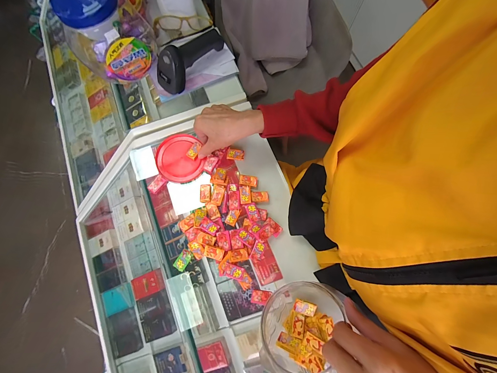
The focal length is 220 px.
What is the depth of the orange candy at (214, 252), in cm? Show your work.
Edges: (204, 249), (223, 256)
True size ≈ 3.7 cm
Apparent size = √((223 - 204)² + (256 - 249)²) = 20 px
Distance = focal length × true size / apparent size = 220 × 3.7 / 20 = 40.7 cm
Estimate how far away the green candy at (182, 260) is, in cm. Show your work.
Edges: (190, 251), (176, 269)
True size ≈ 4.2 cm
Apparent size = √((190 - 176)² + (269 - 251)²) = 23 px
Distance = focal length × true size / apparent size = 220 × 4.2 / 23 = 40.2 cm
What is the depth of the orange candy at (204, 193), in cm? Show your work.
Edges: (204, 184), (204, 203)
True size ≈ 3.8 cm
Apparent size = 203 - 184 = 19 px
Distance = focal length × true size / apparent size = 220 × 3.8 / 19 = 44.0 cm
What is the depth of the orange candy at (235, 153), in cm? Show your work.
Edges: (226, 154), (244, 154)
True size ≈ 3.7 cm
Apparent size = 244 - 226 = 18 px
Distance = focal length × true size / apparent size = 220 × 3.7 / 18 = 45.2 cm
